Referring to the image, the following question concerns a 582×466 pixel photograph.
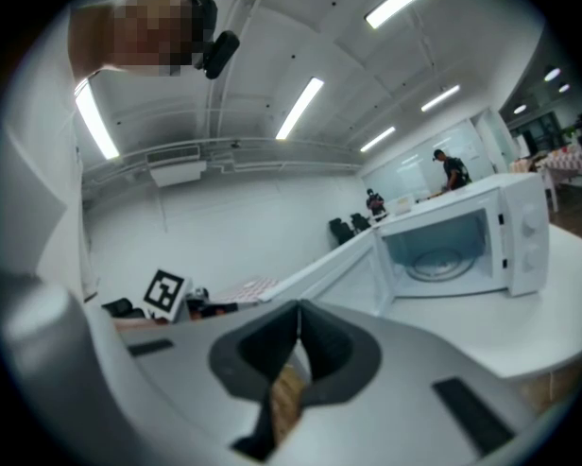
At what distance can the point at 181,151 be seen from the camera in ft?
6.042

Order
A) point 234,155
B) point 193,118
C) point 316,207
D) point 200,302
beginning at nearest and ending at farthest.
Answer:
1. point 200,302
2. point 193,118
3. point 234,155
4. point 316,207

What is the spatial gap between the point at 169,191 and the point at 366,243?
352.8 cm

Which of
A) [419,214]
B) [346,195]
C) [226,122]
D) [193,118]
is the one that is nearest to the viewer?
[419,214]

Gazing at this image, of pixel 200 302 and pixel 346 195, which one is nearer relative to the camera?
pixel 200 302

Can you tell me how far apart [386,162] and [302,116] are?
3.476 m

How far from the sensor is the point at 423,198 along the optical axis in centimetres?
343.3

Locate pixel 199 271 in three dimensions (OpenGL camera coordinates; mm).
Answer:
(-1683, -716, -2333)

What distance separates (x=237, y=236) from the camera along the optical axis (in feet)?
9.196

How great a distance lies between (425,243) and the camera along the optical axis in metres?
0.432

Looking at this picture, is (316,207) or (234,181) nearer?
(234,181)

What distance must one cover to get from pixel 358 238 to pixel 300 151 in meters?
4.128

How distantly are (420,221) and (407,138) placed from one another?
5655 mm

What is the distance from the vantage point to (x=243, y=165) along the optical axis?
2.700 metres

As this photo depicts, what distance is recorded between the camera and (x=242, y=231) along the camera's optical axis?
287.5 centimetres

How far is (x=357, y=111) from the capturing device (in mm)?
3049

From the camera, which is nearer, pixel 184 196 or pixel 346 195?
pixel 184 196

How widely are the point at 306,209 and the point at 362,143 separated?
3560 mm

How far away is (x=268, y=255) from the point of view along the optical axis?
2.967m

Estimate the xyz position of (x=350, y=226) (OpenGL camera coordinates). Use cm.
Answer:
(183.1, 20.1, -411.6)

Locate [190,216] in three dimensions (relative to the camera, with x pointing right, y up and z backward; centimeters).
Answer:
(-200.2, 31.4, -249.3)

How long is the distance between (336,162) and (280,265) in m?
3.826

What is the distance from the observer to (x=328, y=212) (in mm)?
4014
